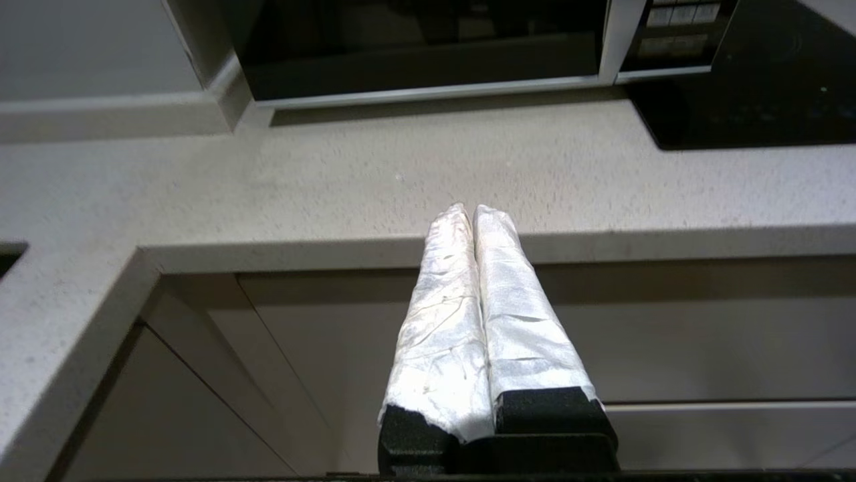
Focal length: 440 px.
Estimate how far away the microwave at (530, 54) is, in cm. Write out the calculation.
Actual size ≈ 47.9 cm
Edges: (237, 54), (715, 54)
Apparent size = 715 − 237 = 478 px
Depth = focal length × actual size ÷ apparent size = 440 × 47.9 ÷ 478 = 44.1 cm
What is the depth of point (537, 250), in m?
0.36
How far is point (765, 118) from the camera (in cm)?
42.2
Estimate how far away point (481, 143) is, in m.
0.43
